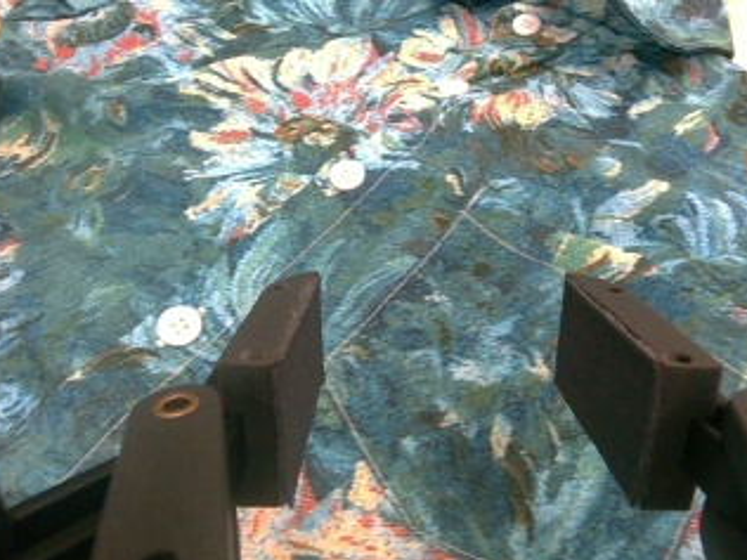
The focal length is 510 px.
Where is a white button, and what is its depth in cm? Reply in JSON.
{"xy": [180, 324], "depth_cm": 15.8}
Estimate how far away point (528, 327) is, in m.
0.160
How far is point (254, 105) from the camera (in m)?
0.209
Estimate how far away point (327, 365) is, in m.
0.155
